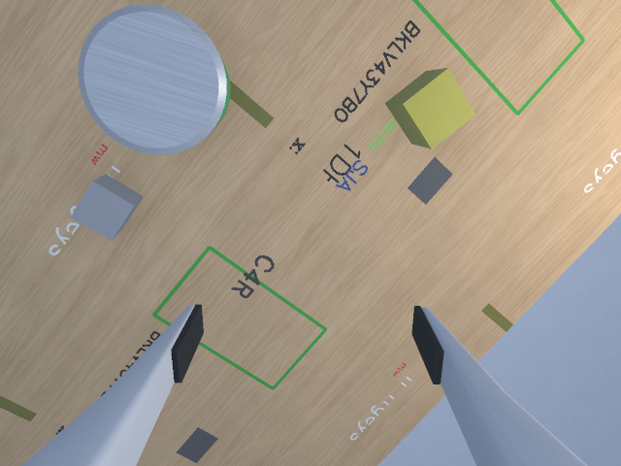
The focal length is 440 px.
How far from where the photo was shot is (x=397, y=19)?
33.7 cm

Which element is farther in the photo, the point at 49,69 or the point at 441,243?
the point at 441,243

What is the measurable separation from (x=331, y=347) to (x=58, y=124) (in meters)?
0.292

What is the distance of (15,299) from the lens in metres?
0.354

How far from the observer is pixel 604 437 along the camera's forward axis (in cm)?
139.8

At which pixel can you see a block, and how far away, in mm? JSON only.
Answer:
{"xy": [107, 207], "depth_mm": 314}

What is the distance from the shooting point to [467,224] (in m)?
0.397

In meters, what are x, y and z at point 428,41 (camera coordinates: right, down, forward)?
(0.093, -0.151, 0.345)

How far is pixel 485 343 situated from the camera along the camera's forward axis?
0.439 m

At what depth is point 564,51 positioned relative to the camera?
14.35 inches

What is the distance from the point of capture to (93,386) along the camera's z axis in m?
0.387

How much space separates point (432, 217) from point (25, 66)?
13.24 inches

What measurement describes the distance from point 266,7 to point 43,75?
0.167 metres

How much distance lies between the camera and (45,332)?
0.366 meters

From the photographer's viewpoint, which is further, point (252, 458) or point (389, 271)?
point (252, 458)

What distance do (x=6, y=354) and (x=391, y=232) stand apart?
34.3 centimetres

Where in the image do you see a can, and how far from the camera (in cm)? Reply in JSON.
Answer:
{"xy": [152, 80], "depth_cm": 22.3}

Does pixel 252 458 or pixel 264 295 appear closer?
pixel 264 295

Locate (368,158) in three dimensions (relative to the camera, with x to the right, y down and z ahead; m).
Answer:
(0.048, -0.062, 0.365)
